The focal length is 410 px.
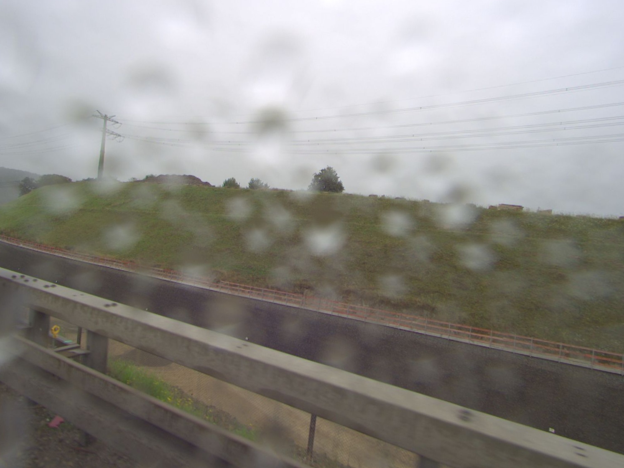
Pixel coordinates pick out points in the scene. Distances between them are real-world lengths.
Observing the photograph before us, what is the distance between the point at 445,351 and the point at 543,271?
15060 millimetres

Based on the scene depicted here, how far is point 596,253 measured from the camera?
45105 millimetres

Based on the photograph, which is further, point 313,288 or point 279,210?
point 279,210

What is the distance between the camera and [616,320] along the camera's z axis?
37.2 m

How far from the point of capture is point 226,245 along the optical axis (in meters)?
64.5

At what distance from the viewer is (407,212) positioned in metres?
63.7

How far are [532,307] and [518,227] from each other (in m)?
17.3

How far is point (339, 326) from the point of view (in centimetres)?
4278

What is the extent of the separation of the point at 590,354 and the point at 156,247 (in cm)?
6147

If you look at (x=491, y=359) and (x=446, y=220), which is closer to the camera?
(x=491, y=359)

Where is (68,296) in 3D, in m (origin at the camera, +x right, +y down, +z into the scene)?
(-40.81, 10.13, 65.92)

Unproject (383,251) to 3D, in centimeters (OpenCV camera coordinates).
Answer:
(895, 217, 5299)

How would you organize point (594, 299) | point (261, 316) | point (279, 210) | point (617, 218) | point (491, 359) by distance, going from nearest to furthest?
point (491, 359), point (594, 299), point (261, 316), point (617, 218), point (279, 210)

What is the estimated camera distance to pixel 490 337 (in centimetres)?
3582

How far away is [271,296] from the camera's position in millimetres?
50950

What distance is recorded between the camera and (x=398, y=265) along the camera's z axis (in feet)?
164

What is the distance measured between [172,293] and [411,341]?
3358 centimetres

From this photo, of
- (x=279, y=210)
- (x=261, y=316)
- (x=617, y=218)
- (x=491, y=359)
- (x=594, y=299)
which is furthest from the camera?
(x=279, y=210)

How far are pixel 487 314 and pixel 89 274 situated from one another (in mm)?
62243

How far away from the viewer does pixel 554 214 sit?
55.8 meters

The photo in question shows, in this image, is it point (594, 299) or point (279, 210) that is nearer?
point (594, 299)

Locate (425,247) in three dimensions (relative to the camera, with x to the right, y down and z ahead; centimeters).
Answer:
(1381, 162, 5177)

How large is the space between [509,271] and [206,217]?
51.5m
